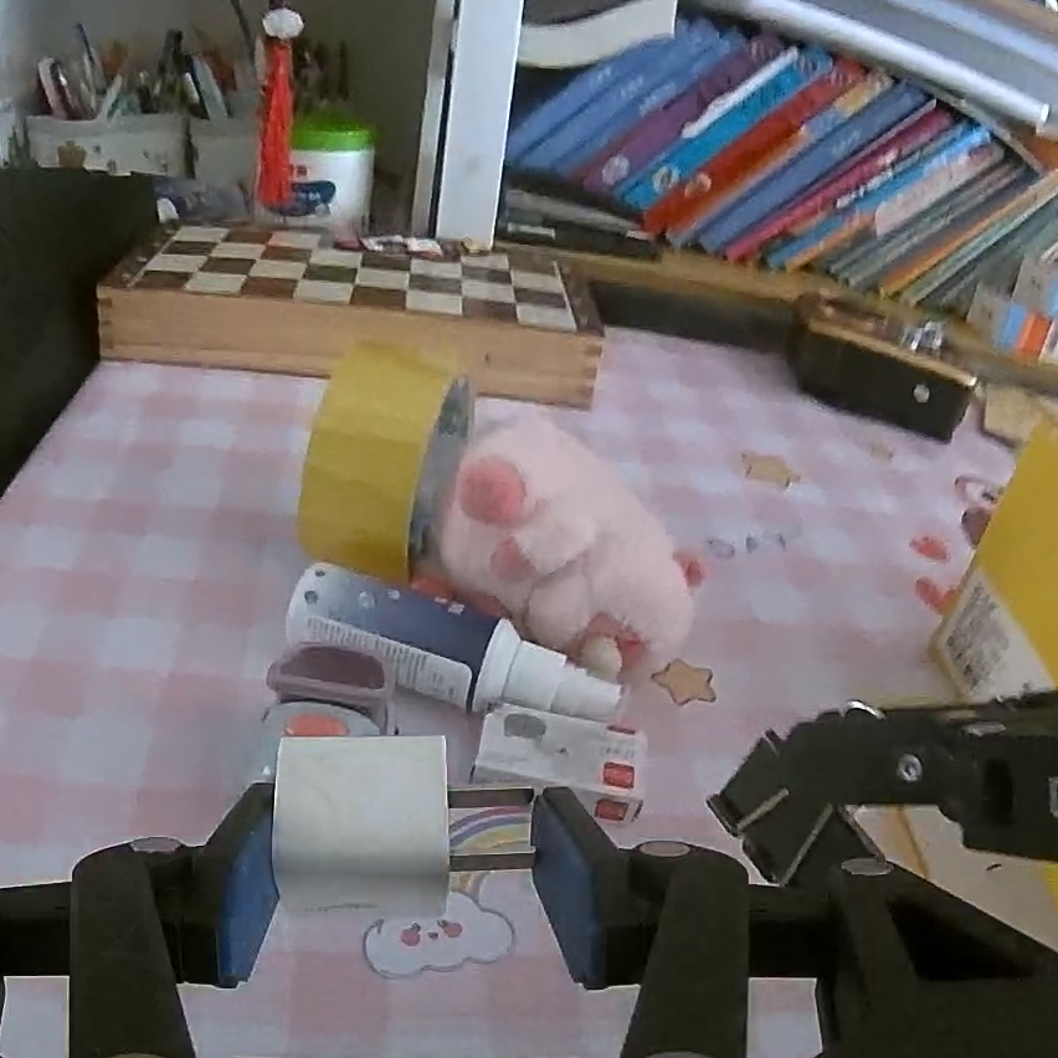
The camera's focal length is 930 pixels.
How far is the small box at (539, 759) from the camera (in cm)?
29.7
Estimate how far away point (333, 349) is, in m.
0.501
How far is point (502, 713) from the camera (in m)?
0.302
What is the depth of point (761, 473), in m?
0.487
